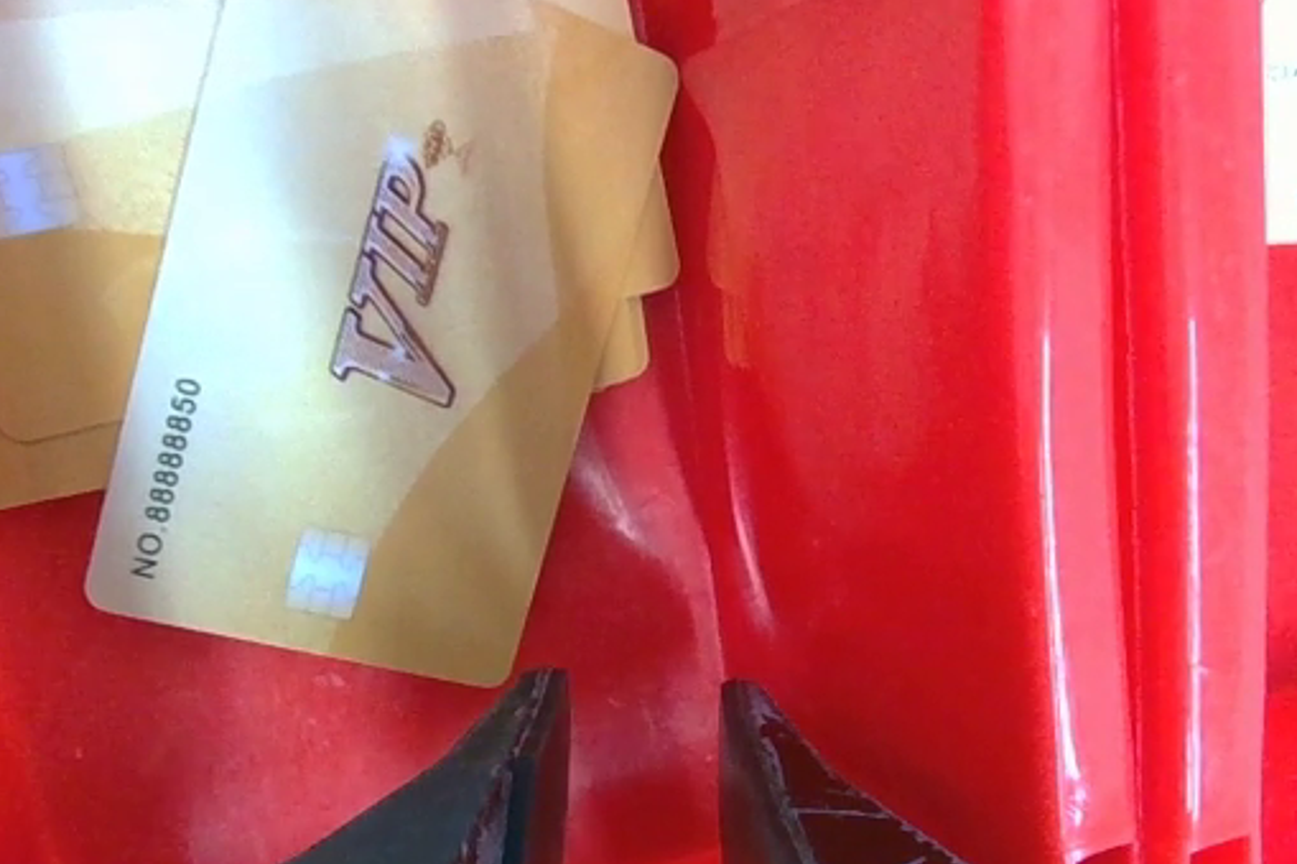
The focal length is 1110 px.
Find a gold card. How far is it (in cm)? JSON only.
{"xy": [403, 233], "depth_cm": 13.2}
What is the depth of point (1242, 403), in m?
0.090
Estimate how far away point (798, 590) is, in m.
0.137
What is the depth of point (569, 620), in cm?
15.6
